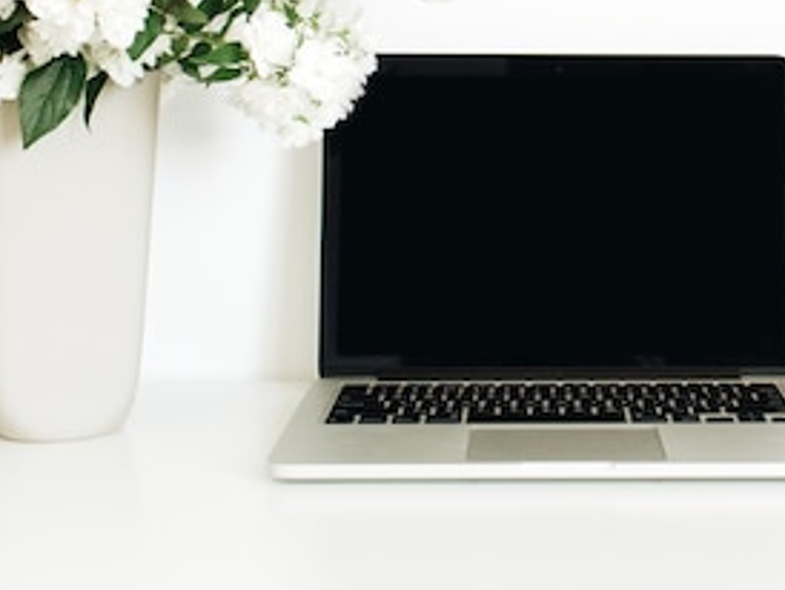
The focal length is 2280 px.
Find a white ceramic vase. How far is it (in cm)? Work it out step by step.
Location: (64, 264)
Edge pixels: (47, 439), (78, 113)
Size in pixels = sqrt((78 - 47)^2 + (439 - 113)^2) = 327 px
True size ≈ 19.5 cm
Distance from the camera = focal length * true size / size in pixels = 2280 * 19.5 / 327 = 136.0 cm
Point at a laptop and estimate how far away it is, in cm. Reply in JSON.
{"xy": [562, 273], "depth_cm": 146.4}
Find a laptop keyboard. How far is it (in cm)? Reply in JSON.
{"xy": [562, 405], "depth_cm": 139.3}
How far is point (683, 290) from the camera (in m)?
1.461
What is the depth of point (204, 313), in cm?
153.4
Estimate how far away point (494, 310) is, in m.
1.455
